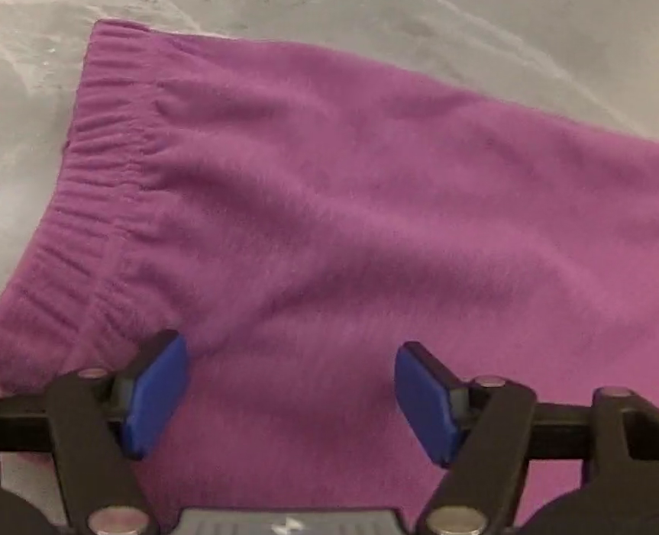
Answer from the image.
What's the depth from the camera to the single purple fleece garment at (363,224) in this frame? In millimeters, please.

175 millimeters.

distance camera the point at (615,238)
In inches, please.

Looks like 8.4 inches.

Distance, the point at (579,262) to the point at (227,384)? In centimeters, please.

Straight line: 13.6 centimeters.

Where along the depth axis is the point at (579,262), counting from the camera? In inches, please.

It's 7.9 inches away.

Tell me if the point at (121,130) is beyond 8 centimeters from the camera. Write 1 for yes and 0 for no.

1

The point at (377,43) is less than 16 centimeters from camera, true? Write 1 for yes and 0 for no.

0

